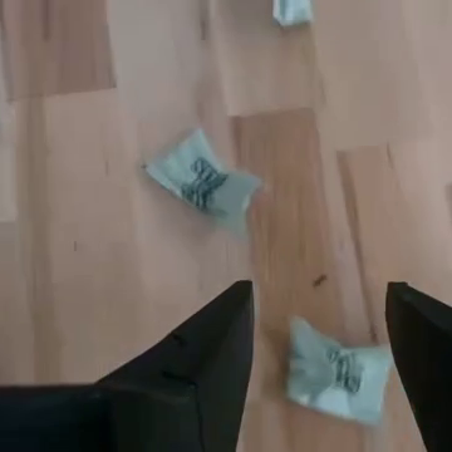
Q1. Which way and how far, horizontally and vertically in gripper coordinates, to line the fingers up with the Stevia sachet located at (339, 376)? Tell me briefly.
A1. Go 0.011 m right and 0.058 m down.

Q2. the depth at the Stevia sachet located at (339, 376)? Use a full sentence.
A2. The camera is separated from the Stevia sachet located at (339, 376) by 0.165 m.

